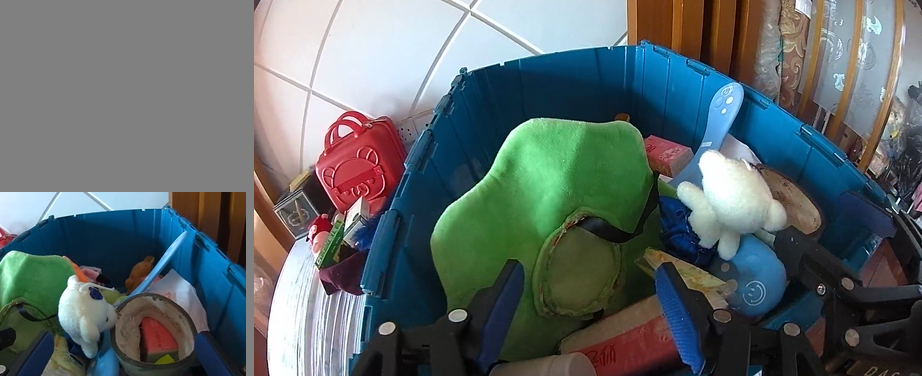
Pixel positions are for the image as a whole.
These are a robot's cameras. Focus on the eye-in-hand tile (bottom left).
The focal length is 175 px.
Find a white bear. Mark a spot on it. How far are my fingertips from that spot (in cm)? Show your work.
Where the fingertips would meet: at (126, 329), depth ≈ 12.9 cm
White bear: at (83, 312), depth ≈ 12.9 cm
Ahead = object depth - fingertip depth = 12.9 - 12.9 = 0.0 cm
Right of the fingertips ≈ -3.3 cm
Down from the fingertips ≈ -1.3 cm
Distance = sqrt(ahead^2 + right^2 + down^2) = sqrt(0.0^2 + (-3.3)^2 + (-1.3)^2) = 3.5 cm
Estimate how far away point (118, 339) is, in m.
0.15
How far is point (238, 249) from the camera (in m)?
0.69
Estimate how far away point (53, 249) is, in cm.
51.3
